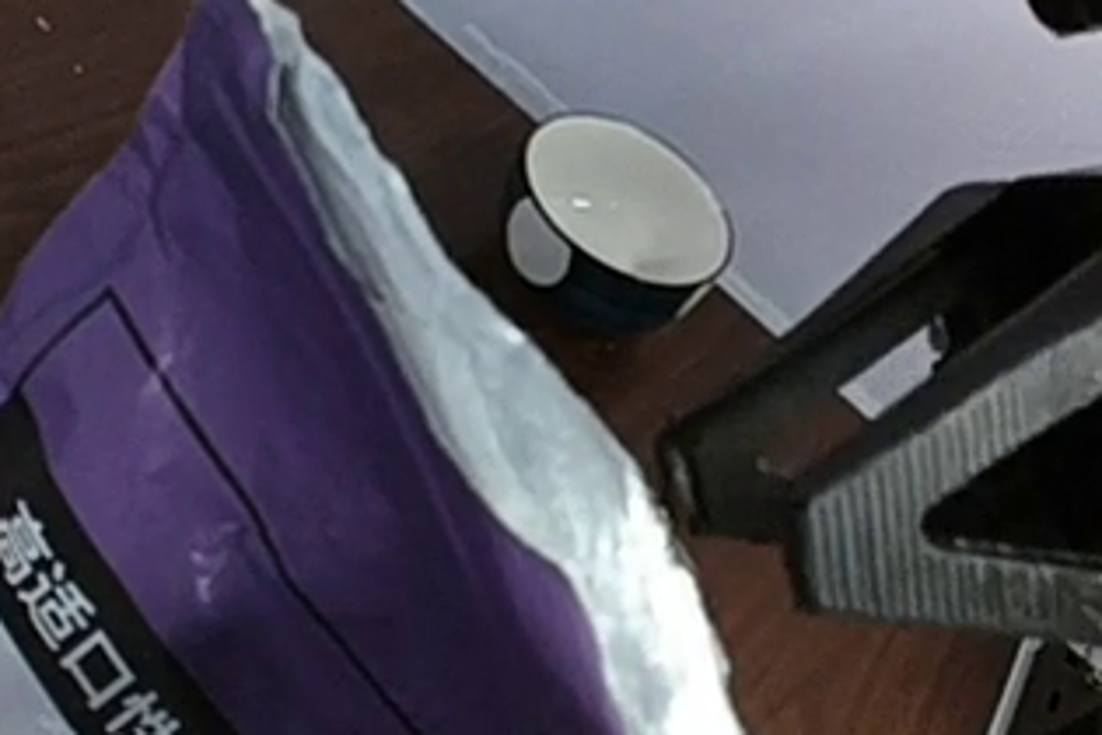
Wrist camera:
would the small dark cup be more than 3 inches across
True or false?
true
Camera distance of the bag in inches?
4.8 inches
